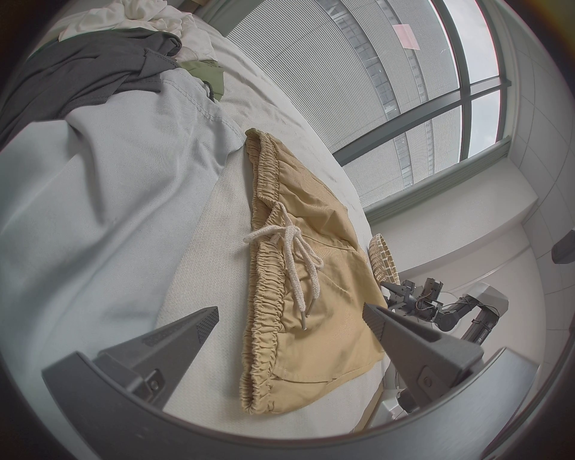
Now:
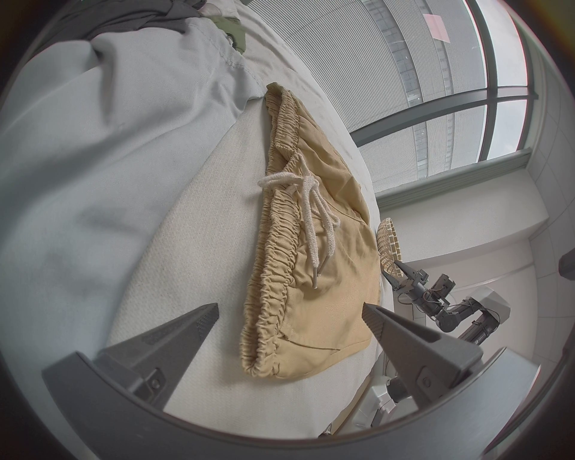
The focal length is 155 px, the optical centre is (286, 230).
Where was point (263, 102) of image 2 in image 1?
[244, 149]
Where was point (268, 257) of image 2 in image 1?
[257, 312]
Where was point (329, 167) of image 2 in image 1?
[311, 207]
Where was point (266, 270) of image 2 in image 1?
[255, 325]
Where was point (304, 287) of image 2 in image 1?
[294, 330]
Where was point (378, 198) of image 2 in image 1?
[367, 212]
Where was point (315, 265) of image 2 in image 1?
[302, 309]
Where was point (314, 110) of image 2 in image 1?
[295, 142]
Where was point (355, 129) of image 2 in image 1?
[337, 149]
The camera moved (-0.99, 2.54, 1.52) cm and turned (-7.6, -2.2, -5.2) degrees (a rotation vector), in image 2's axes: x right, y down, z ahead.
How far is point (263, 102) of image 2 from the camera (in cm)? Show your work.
In image 1: (244, 149)
Lens distortion: too large to triangulate
Estimated depth ≈ 16.7 cm
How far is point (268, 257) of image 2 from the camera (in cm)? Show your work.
In image 1: (257, 312)
Lens distortion: too large to triangulate
Estimated depth ≈ 9.8 cm
